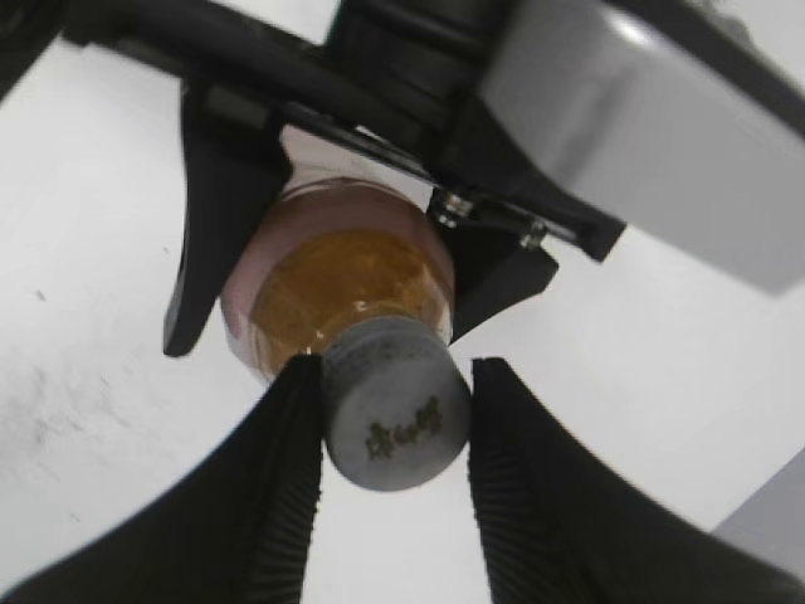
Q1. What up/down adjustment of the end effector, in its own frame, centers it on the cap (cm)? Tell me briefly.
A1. Roughly 1.0 cm up.

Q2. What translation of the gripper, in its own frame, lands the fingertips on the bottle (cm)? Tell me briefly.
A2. 1.2 cm left, 2.0 cm up and 1.9 cm forward.

